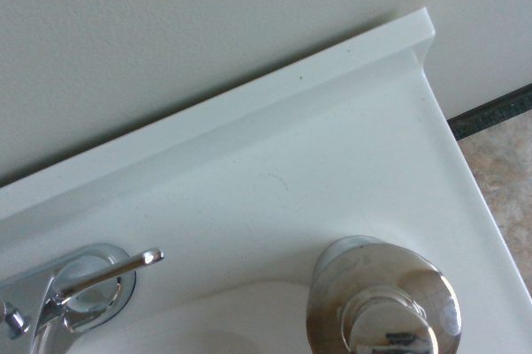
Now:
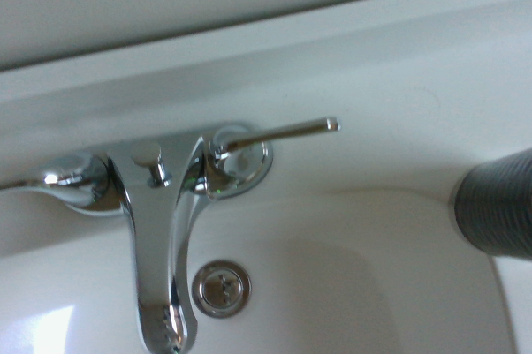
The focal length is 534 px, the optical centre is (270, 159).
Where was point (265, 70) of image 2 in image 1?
[106, 193]
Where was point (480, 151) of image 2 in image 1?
[333, 227]
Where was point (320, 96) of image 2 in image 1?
[171, 203]
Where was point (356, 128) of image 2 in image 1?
[211, 227]
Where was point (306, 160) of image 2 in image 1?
[168, 269]
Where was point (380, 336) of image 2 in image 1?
out of view
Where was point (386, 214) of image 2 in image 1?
[255, 308]
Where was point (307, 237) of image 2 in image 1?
[183, 346]
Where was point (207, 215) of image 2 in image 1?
[80, 346]
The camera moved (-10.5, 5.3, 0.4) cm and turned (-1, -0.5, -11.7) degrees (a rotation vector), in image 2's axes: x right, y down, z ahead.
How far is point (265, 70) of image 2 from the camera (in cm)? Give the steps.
Match in image 1: (106, 193)
Lens distortion: small
With the camera's turn undone = (106, 193) rotated by (1, 0.5, 11.7) degrees = (109, 150)
Shift in x = 109 - 265 = -156 px
Pixels from centre = 109 - 270 = -161 px
Depth = (focal length × move right - pixels from centre × move ahead) / shift = (534 × (-10.5) - (-161) × 0.4) / (-156) = (-5607 - (-64.4)) / (-156) = -5542.6 / (-156) = 35.5 cm
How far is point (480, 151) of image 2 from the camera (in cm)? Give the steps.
Match in image 1: (333, 227)
Lens distortion: small
With the camera's turn undone = (333, 227) rotated by (1, 0.5, 11.7) degrees = (323, 229)
Shift in x = 323 - 480 = -157 px
Pixels from centre = 323 - 270 = 53 px
Depth = (focal length × move right - pixels from centre × move ahead) / shift = (534 × (-10.5) - 53 × 0.4) / (-157) = (-5607 - 21.2) / (-157) = -5628.2 / (-157) = 35.8 cm
